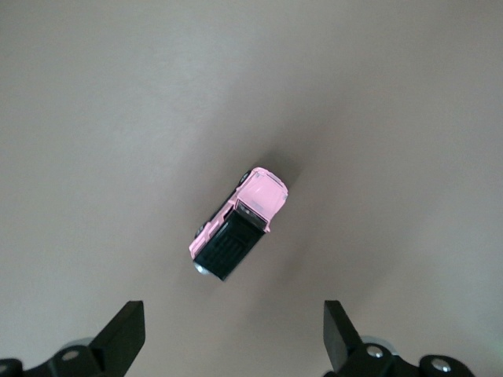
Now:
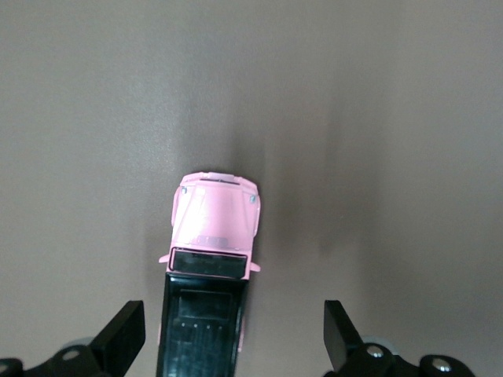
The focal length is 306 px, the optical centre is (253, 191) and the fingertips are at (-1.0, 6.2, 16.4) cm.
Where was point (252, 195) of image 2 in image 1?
[285, 195]
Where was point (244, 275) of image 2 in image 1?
[264, 229]
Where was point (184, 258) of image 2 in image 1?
[240, 206]
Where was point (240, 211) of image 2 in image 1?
[275, 199]
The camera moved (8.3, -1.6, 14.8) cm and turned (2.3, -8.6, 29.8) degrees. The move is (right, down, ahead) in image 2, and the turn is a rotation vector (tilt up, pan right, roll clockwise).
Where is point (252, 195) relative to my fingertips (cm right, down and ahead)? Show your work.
In image 1: (285, 195)
Lens distortion: small
With the camera's turn undone = (285, 195) rotated by (-2.3, 8.6, -29.8) degrees = (331, 178)
Disparity in x = 331 - 252 = 79 px
Pixels from centre = 331 - 253 = 78 px
Depth = (focal length · move right - pixels from centre · move ahead) / disparity = (306 · 8.3 - 78 · 14.8) / 79 = (2539.8 - 1154.4) / 79 = 1385.4 / 79 = 17.5 cm
Right of the camera = (x - centre x) · depth / focal length = (252 - 253) · 17.5 / 306 = -0.1 cm
Down from the camera = (y - centre y) · depth / focal length = (195 - 191) · 17.5 / 306 = 0.2 cm
From the fingertips = (right, down, depth) - fingertips = (-0.1, 0.2, 17.5) - (-1.0, 6.2, 16.4) = (0.9, -6.0, 1.1) cm
Between the fingers? no
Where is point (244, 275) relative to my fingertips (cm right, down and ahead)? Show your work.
In image 1: (264, 229)
Lens distortion: small
With the camera's turn undone = (264, 229) rotated by (-2.3, 8.6, -29.8) degrees = (330, 219)
Disparity in x = 330 - 244 = 86 px
Pixels from centre = 330 - 253 = 77 px
Depth = (focal length · move right - pixels from centre · move ahead) / disparity = (306 · 8.3 - 77 · 14.8) / 86 = (2539.8 - 1139.6) / 86 = 1400.2 / 86 = 16.3 cm
Right of the camera = (x - centre x) · depth / focal length = (244 - 253) · 16.3 / 306 = -0.5 cm
Down from the camera = (y - centre y) · depth / focal length = (275 - 191) · 16.3 / 306 = 4.5 cm
From the fingertips = (right, down, depth) - fingertips = (-0.5, 4.5, 16.3) - (-1.0, 6.2, 16.4) = (0.5, -1.7, -0.1) cm
Between the fingers? maybe
